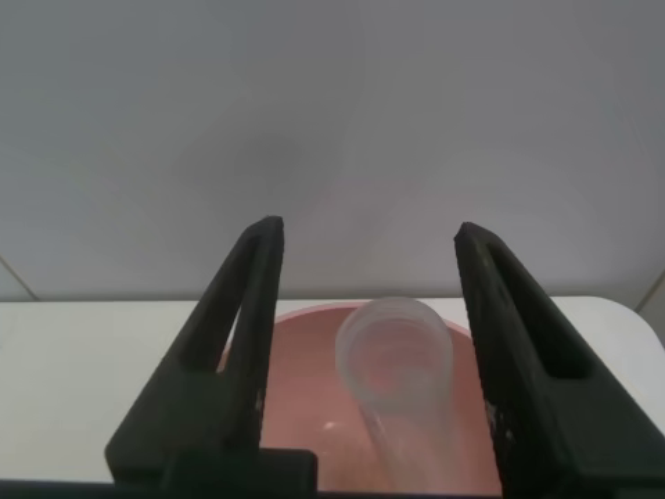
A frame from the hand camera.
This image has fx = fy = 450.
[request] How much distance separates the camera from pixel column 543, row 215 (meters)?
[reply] The distance from the camera to pixel column 543, row 215 is 0.238 m.
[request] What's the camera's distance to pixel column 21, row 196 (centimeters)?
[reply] The distance between the lens and pixel column 21, row 196 is 23.2 cm.
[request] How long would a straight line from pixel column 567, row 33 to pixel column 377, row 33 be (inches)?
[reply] From pixel column 567, row 33 to pixel column 377, row 33 it is 2.8 in.
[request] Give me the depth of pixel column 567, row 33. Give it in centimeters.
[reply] The distance between the lens and pixel column 567, row 33 is 17.0 cm.
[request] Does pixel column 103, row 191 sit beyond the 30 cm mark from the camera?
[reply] No
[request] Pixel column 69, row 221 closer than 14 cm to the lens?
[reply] No
